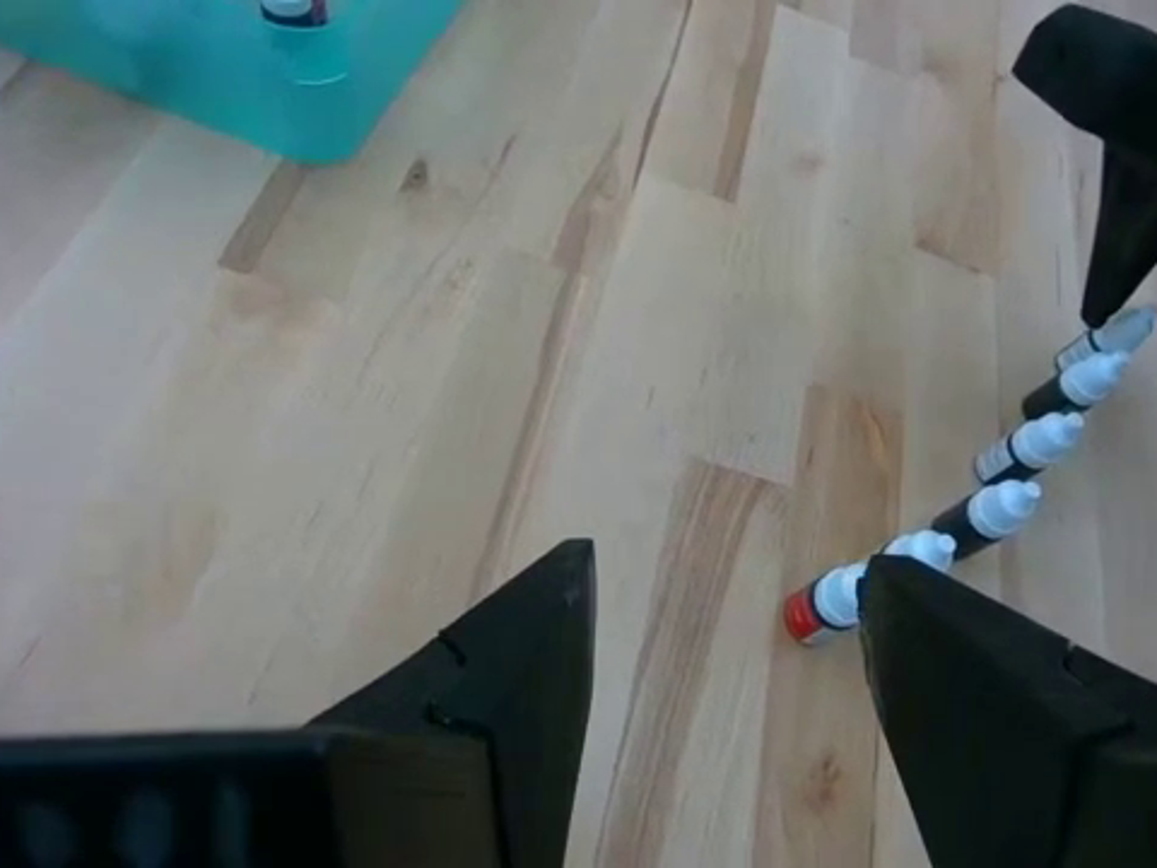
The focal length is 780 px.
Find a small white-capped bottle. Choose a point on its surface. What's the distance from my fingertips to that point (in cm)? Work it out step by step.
Where the fingertips would meet: pixel (736, 577), depth ≈ 11.0 cm
Small white-capped bottle: pixel (1088, 382), depth ≈ 30.5 cm
Forward = object depth − fingertip depth = 30.5 − 11.0 = 19.5 cm
Right of the fingertips ≈ 15.7 cm
Down from the fingertips ≈ -4.2 cm
Distance = √(forward² + right² + down²) = √(19.5² + 15.7² + (-4.2)²) = 25.4 cm
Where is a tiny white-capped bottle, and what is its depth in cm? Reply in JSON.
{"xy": [820, 611], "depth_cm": 24.5}
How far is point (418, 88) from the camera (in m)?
0.326
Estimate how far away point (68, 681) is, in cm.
20.5
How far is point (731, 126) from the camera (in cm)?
36.6
